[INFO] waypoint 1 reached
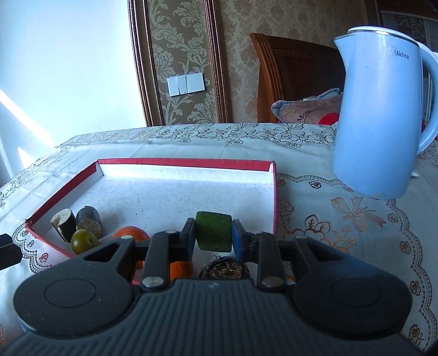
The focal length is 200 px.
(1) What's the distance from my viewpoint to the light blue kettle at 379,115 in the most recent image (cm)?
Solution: 18.9 cm.
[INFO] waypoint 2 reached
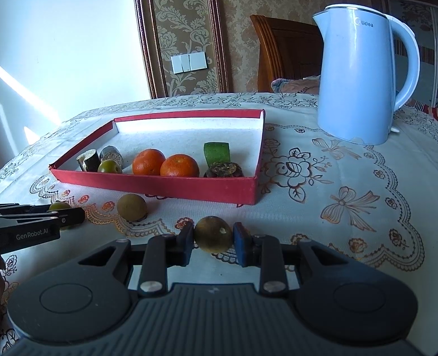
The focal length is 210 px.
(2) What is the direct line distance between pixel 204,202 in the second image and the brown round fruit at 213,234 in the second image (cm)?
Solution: 8.5 cm.
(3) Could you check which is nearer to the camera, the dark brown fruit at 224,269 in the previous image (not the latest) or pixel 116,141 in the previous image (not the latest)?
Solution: The dark brown fruit at 224,269 in the previous image (not the latest).
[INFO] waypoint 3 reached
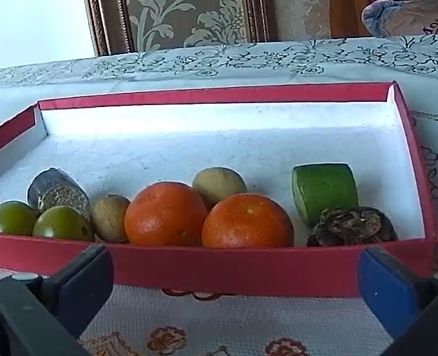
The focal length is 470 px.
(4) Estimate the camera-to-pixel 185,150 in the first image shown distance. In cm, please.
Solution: 41.3 cm.
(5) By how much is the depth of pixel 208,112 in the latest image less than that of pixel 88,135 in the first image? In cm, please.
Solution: 29.9 cm.
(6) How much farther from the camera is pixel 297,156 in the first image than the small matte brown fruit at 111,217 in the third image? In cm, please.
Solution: 8.7 cm.
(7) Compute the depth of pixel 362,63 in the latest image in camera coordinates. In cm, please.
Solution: 49.8 cm.
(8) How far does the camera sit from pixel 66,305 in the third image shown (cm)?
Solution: 10.0 cm.
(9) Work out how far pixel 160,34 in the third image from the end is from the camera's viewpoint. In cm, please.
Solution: 73.3 cm.
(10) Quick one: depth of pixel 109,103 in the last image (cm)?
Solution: 40.5 cm.
